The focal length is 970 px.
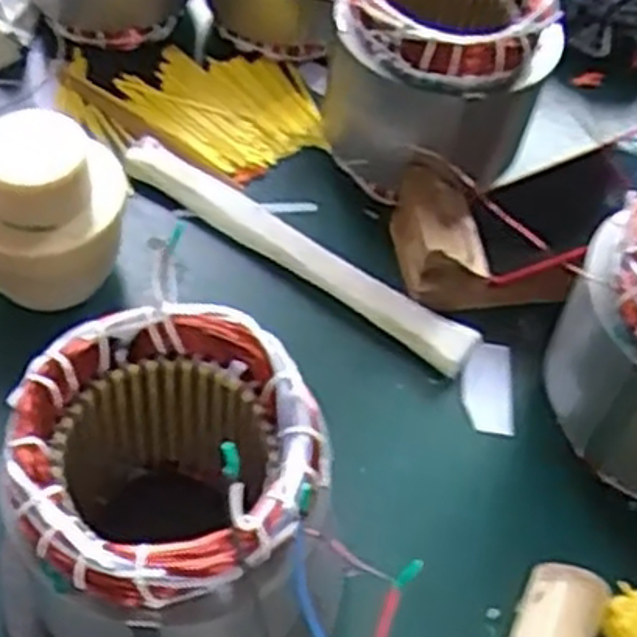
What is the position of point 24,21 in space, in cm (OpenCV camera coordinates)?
(-25.4, -25.7, 80.5)

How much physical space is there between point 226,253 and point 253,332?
264 mm

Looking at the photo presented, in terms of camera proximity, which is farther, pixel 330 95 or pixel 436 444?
pixel 330 95

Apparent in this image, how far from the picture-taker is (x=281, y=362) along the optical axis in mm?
468

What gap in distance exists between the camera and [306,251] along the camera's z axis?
69.4cm

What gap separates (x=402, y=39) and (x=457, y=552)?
32.5 cm

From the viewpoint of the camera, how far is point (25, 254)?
23.59 inches

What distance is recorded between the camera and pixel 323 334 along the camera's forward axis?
692mm

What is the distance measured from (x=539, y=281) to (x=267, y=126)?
0.799 ft

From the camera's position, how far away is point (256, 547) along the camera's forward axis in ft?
1.371

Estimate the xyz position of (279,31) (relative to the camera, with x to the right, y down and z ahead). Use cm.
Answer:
(-3.2, -23.8, 79.3)

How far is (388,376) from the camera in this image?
2.216ft

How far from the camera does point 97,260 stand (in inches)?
24.09

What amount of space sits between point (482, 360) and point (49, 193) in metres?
0.309

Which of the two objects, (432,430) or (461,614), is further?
(432,430)

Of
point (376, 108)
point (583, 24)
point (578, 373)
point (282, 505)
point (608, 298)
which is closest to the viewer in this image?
point (282, 505)

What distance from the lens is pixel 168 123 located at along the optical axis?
0.767 m

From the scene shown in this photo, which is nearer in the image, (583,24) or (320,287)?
(320,287)

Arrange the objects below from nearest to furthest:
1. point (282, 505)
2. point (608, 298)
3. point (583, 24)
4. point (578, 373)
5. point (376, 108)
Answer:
point (282, 505)
point (608, 298)
point (578, 373)
point (376, 108)
point (583, 24)

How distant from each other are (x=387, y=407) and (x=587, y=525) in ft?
0.458

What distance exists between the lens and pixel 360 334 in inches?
27.07

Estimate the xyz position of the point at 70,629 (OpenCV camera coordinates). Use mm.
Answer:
(-129, 161, 508)

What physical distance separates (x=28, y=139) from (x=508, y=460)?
14.56 inches
